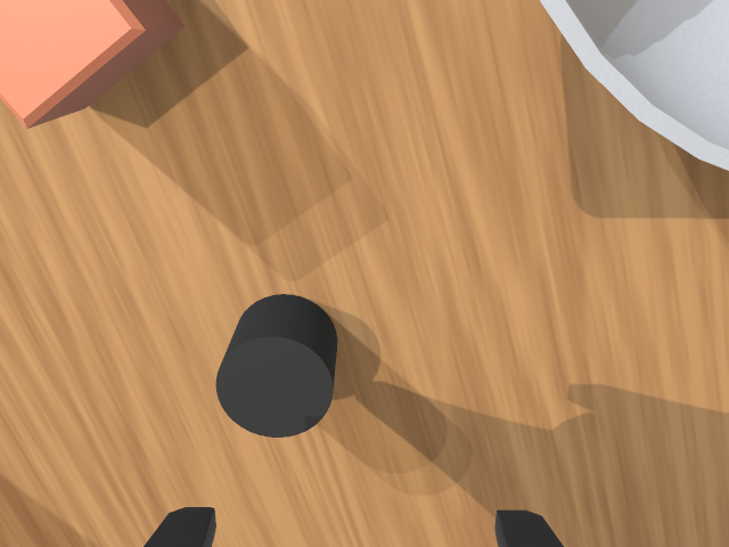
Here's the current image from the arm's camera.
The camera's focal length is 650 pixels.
Tell me if the cube at 74,50 is nearer to the camera than 0.083 m. Reply YES or NO.
NO
Which has the larger distance to the camera, the cap at 279,367 or point 473,352?
point 473,352
How far away does point 202,185 sit from the point where this was shot? Use metres.
0.147 m
